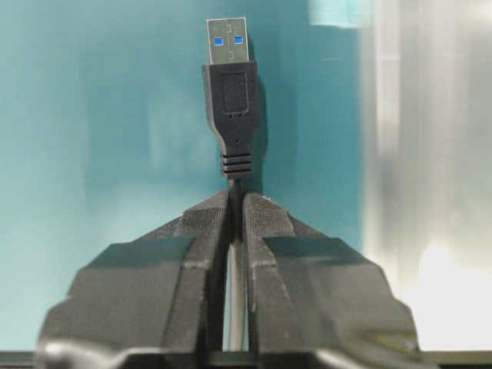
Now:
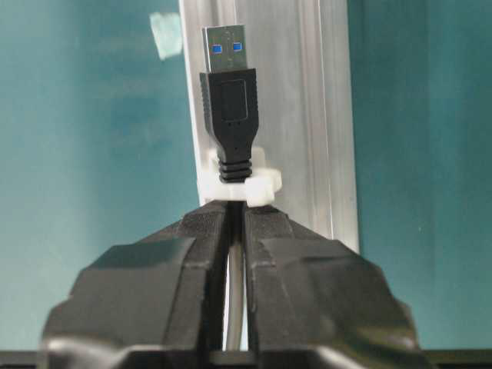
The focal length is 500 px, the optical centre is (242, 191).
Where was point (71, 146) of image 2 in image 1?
out of view
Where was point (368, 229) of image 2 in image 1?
out of view
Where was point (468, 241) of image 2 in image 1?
out of view
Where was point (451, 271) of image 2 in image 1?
out of view
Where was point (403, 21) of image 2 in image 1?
out of view
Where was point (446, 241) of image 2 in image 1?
out of view
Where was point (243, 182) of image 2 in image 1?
moved
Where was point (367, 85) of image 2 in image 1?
out of view
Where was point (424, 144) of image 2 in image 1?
out of view
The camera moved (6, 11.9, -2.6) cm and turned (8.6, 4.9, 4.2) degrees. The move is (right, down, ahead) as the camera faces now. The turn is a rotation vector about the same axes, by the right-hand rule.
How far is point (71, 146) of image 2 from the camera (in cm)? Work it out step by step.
Match in image 1: out of view, so can't triangulate
Depth by eye ≈ 20.0 cm
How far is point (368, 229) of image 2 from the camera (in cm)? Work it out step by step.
Match in image 1: out of view, so can't triangulate
Depth by eye ≈ 22.1 cm
